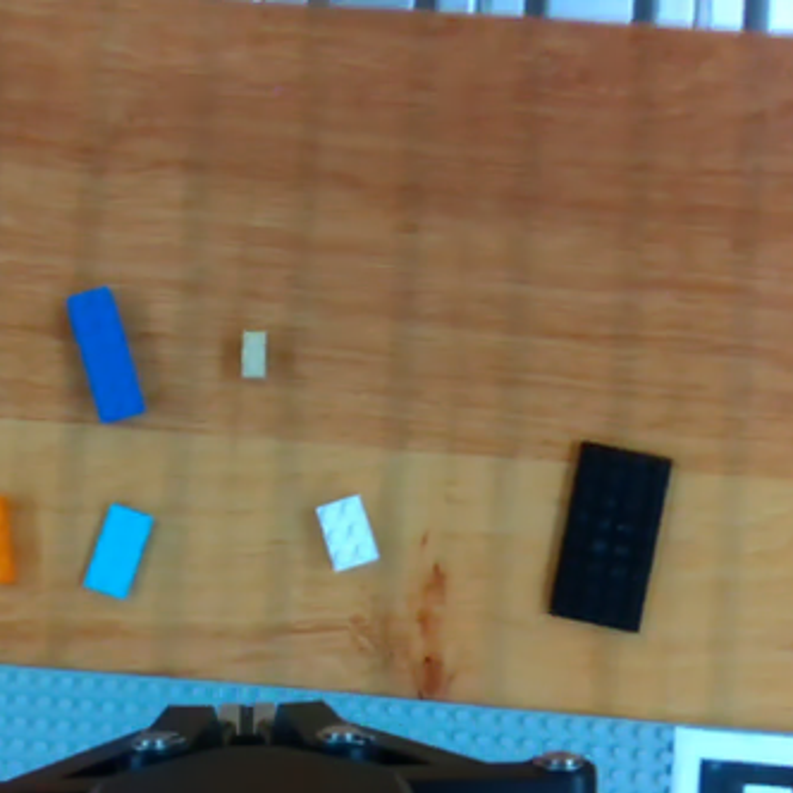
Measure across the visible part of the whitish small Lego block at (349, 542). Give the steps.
Physical size ≈ 2.4 cm
Edge pixels: (338, 502), (357, 567)
Size in the image = √((357 - 338)² + (567 - 502)²) = 68 px
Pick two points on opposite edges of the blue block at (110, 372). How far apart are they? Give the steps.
Physical size ≈ 4.7 cm
Edge pixels: (87, 293), (124, 417)
Size in the image = √((124 - 87)² + (417 - 293)²) = 129 px
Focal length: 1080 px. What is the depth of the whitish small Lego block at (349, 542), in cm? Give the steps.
Depth = focal length × physical size / size in the image = 1080 × 2.4 / 68 = 38.1 cm
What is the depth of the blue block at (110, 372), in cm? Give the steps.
Depth = focal length × physical size / size in the image = 1080 × 4.7 / 129 = 39.3 cm
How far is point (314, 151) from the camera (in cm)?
40.0
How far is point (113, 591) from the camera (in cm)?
39.6
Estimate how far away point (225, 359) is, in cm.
40.0
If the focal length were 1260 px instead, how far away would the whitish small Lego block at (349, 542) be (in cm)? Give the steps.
Depth = focal length × physical size / size in the image = 1260 × 2.4 / 68 = 44.5 cm
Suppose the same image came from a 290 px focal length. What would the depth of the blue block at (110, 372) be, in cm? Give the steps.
Depth = focal length × physical size / size in the image = 290 × 4.7 / 129 = 10.6 cm
